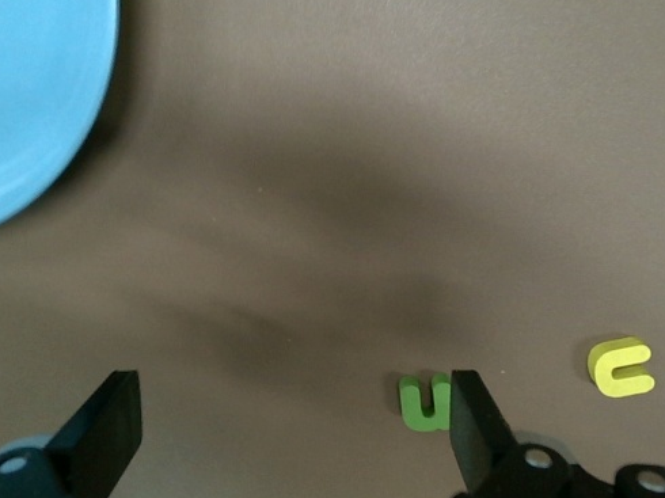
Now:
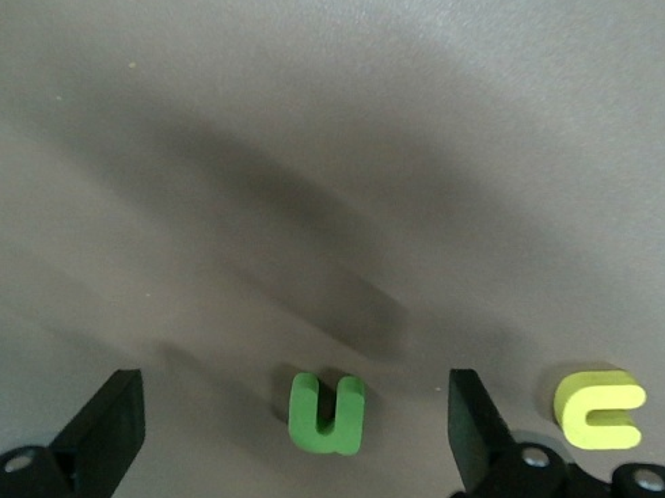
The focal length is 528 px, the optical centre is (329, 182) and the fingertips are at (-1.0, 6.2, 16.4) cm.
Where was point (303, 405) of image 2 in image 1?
[409, 399]
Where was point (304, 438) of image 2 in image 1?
[415, 423]
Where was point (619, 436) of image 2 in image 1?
[638, 383]
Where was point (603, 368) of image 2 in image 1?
[617, 337]
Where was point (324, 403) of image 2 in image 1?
[424, 395]
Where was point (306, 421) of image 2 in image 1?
[414, 410]
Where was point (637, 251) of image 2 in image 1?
[623, 245]
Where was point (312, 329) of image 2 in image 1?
[406, 343]
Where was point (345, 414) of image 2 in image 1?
[440, 400]
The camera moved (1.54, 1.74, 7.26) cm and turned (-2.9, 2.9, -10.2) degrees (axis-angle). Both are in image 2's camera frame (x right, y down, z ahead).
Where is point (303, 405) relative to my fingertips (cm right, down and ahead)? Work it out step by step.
Same point in image 1: (409, 399)
Lens distortion: small
Without the rotation = (409, 399) rotated by (2.9, -2.9, 10.2) degrees = (344, 376)
Parallax in x = 344 - 303 = 41 px
Pixels from centre = 344 - 329 = 15 px
Depth = (focal length · move right - pixels from centre · move ahead) / parallax = (528 · 1.54 - 15 · 7.26) / 41 = (813.12 - 108.9) / 41 = 704.22 / 41 = 17.2 cm
Right of the camera = (x - centre x) · depth / focal length = (303 - 329) · 17.2 / 528 = -0.8 cm
Down from the camera = (y - centre y) · depth / focal length = (405 - 182) · 17.2 / 528 = 7.3 cm
Offset = (right, down, depth) - fingertips = (-0.8, 7.3, 17.2) - (-1.0, 6.2, 16.4) = (0.2, 1.1, 0.8) cm
Between the fingers? maybe
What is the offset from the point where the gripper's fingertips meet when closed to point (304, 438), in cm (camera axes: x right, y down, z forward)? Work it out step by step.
Same point in image 1: (415, 423)
Lens distortion: small
Without the rotation = (415, 423) rotated by (2.9, -2.9, 10.2) degrees = (346, 399)
Parallax in x = 346 - 304 = 42 px
Pixels from centre = 346 - 329 = 17 px
Depth = (focal length · move right - pixels from centre · move ahead) / parallax = (528 · 1.54 - 17 · 7.26) / 42 = (813.12 - 123.42) / 42 = 689.7 / 42 = 16.4 cm
Right of the camera = (x - centre x) · depth / focal length = (304 - 329) · 16.4 / 528 = -0.8 cm
Down from the camera = (y - centre y) · depth / focal length = (438 - 182) · 16.4 / 528 = 8.0 cm
Offset = (right, down, depth) - fingertips = (-0.8, 8.0, 16.4) - (-1.0, 6.2, 16.4) = (0.2, 1.8, 0.0) cm
Between the fingers? no
